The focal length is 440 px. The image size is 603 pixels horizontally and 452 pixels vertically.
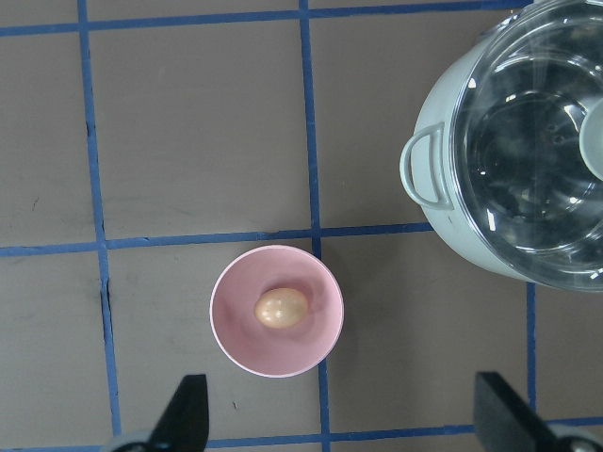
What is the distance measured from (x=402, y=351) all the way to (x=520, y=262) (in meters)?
0.187

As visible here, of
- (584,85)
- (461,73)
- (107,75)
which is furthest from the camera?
(107,75)

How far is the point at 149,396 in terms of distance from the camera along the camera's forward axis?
496 mm

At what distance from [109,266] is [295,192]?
0.731 ft

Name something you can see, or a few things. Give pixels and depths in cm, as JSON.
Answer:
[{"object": "pot", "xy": [438, 217], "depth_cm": 41.0}, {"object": "egg", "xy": [283, 309], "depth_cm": 47.1}]

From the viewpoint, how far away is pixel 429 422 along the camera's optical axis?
19.67 inches

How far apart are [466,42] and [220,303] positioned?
38.4 centimetres

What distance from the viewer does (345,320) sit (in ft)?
1.613

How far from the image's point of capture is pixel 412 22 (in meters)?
0.470

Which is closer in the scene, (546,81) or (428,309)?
(546,81)

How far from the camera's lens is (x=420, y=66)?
47.3 centimetres

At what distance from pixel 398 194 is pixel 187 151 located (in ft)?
0.778

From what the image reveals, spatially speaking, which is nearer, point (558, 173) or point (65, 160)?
point (558, 173)

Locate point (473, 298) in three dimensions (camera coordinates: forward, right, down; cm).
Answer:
(49.1, 18.9, 8.2)

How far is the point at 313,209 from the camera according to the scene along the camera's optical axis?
0.483 metres

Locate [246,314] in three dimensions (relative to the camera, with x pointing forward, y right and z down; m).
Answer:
(0.479, -0.065, 0.099)

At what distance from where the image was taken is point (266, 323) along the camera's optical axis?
469 millimetres

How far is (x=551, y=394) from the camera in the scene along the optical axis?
498 mm
